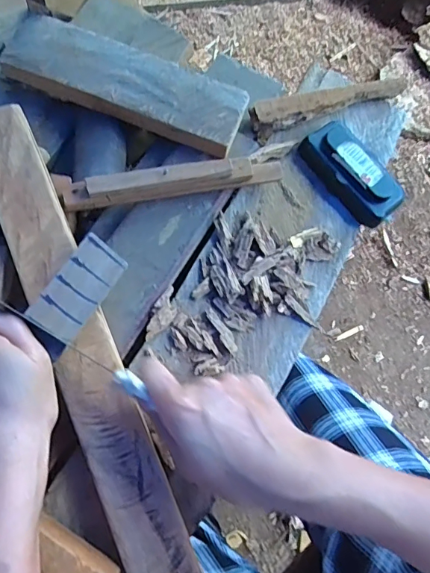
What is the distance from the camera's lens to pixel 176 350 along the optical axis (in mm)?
386

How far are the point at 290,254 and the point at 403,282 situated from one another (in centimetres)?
80.4

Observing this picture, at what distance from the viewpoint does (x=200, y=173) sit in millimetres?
384

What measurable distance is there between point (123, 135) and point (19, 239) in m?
0.145

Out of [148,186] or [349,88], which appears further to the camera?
[349,88]

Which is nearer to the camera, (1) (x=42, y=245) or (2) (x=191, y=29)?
(1) (x=42, y=245)

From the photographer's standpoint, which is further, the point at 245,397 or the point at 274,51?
the point at 274,51

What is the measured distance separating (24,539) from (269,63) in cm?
130.5

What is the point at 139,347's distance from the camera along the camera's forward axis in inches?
15.24

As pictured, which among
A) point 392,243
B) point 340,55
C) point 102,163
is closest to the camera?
point 102,163

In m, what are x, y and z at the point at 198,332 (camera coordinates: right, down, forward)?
(-0.015, 0.040, 0.389)

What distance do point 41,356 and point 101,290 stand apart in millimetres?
69

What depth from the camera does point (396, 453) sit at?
454mm

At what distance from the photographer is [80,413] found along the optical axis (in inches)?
13.54

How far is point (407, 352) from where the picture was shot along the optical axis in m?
1.065

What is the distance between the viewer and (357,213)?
1.392ft

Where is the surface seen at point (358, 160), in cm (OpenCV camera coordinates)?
(13.2, -11.6, 41.3)

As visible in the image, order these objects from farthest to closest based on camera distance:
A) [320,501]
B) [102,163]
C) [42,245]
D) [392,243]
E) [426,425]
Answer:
[392,243] → [426,425] → [102,163] → [42,245] → [320,501]

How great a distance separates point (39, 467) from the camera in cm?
27.4

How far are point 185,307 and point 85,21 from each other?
0.330m

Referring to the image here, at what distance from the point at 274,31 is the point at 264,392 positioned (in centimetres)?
125.7

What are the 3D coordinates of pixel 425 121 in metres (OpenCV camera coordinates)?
(0.545, -0.427, 1.163)

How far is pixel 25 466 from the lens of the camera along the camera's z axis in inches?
10.55
